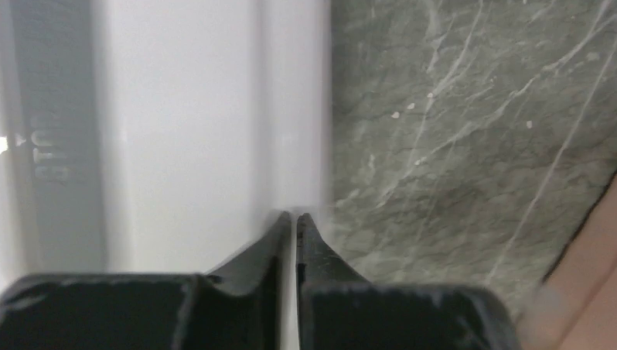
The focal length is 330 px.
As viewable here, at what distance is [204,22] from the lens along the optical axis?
17.5 cm

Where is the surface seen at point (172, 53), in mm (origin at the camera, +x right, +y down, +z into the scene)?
(-73, -64, 177)

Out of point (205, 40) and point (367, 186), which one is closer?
point (205, 40)

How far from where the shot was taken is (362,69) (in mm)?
193

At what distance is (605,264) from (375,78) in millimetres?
198

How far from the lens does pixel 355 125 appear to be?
0.203 metres

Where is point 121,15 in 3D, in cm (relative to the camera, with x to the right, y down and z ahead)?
(-9.5, -8.1, 16.9)

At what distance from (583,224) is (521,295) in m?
0.071

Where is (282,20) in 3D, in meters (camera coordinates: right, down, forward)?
(-0.014, -0.083, 0.179)

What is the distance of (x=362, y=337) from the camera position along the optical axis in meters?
0.031

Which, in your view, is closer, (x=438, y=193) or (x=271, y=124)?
(x=271, y=124)

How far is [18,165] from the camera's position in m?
0.185

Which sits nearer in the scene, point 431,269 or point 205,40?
point 205,40

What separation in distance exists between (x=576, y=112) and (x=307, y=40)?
18.5cm

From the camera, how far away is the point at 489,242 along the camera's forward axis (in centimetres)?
24.4

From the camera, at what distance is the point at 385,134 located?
0.207 m

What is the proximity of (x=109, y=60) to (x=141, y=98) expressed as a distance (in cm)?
2.4

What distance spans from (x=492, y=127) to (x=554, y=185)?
2.81 inches

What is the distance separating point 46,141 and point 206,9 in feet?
0.376

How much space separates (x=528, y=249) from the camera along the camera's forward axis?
0.252 metres

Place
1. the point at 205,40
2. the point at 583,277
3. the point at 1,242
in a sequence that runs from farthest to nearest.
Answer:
the point at 583,277, the point at 1,242, the point at 205,40

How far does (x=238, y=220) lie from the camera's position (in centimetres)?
21.3

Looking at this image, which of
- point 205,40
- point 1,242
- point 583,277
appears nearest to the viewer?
point 205,40
